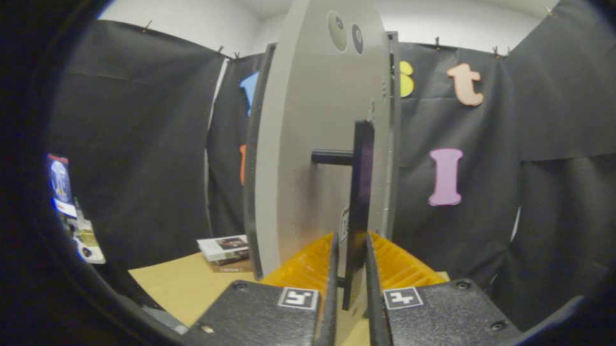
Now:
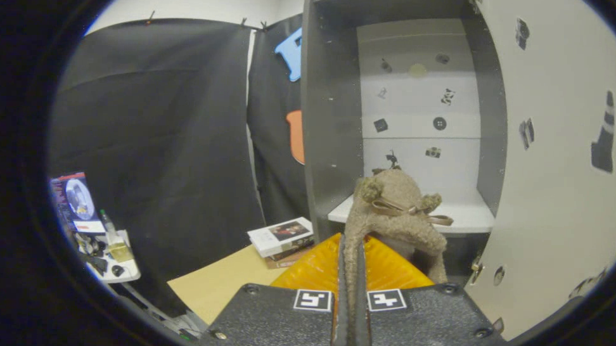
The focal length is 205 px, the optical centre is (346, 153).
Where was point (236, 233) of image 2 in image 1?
[186, 240]
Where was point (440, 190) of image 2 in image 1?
hidden
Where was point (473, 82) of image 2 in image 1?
[387, 132]
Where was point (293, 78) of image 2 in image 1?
[249, 113]
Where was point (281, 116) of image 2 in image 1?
[236, 146]
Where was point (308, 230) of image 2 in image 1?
[247, 245]
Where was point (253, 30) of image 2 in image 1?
[227, 59]
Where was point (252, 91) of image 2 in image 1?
[214, 119]
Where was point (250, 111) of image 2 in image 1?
[210, 137]
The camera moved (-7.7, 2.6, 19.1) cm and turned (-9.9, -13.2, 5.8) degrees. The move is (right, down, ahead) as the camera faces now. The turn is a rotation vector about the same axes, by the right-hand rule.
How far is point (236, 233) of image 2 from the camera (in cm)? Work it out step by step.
Same point in image 1: (186, 240)
Lens distortion: too large to triangulate
Estimated depth ≈ 98.1 cm
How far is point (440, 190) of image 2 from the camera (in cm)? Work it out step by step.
Same point in image 1: hidden, so can't triangulate
Estimated depth ≈ 55.2 cm
